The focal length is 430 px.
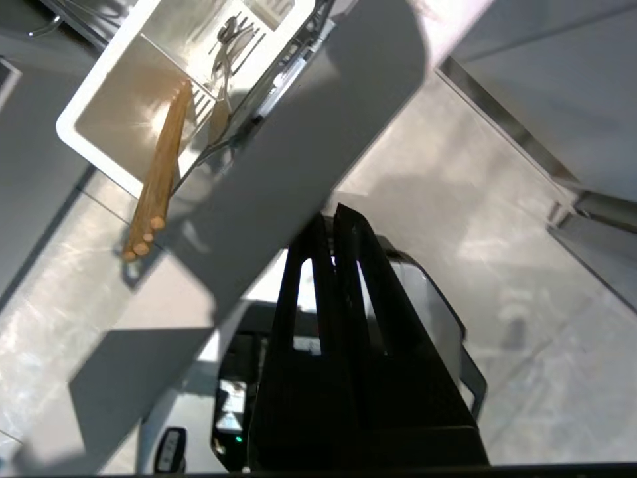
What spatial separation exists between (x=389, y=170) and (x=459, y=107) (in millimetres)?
180

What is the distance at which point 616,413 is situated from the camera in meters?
1.045

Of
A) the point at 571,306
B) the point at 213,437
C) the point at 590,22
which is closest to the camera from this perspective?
the point at 590,22

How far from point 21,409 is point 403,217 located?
92.5cm

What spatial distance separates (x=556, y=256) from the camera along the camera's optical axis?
0.943 m

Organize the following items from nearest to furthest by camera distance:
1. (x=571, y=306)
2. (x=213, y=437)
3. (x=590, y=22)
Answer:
(x=590, y=22), (x=213, y=437), (x=571, y=306)

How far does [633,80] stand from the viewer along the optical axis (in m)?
0.424

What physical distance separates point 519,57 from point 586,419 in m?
0.923

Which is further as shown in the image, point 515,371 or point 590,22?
point 515,371

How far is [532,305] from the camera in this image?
964 mm

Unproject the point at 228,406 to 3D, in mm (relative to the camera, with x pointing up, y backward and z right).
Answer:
(-282, -714, -152)

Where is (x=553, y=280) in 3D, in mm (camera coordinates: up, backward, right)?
(-90, -955, 510)

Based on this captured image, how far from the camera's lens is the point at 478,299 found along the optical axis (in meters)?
0.949

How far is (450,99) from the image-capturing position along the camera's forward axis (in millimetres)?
846

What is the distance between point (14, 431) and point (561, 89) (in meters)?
1.206

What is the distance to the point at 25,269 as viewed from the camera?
825mm

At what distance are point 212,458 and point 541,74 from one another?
73.6 cm

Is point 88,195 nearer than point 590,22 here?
No

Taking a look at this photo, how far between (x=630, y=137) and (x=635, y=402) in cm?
82.5

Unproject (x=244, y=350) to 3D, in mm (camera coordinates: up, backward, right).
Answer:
(-180, -688, -120)

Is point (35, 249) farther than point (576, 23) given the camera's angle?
Yes

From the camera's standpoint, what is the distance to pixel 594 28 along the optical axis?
0.399m

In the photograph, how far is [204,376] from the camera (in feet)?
2.183
